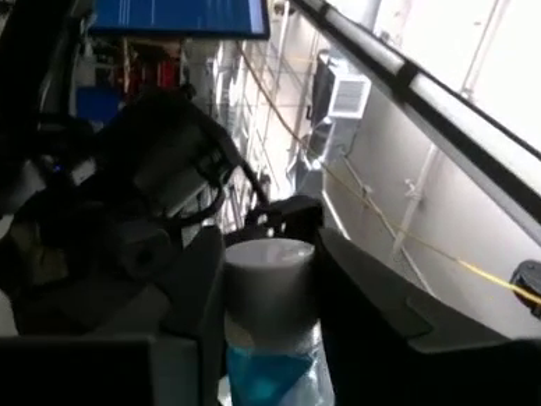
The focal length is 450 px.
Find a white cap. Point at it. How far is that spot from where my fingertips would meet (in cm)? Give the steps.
Where the fingertips would meet: at (270, 245), depth ≈ 10.9 cm
White cap: at (271, 300), depth ≈ 9.1 cm
Forward = object depth − fingertip depth = 9.1 − 10.9 = -1.8 cm
Right of the fingertips ≈ -0.2 cm
Down from the fingertips ≈ 0.8 cm
Total distance = √(forward² + right² + down²) = √((-1.8)² + (-0.2)² + 0.8²) = 2.0 cm
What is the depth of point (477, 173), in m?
1.450
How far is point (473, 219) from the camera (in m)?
2.652
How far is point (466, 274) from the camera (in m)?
2.772
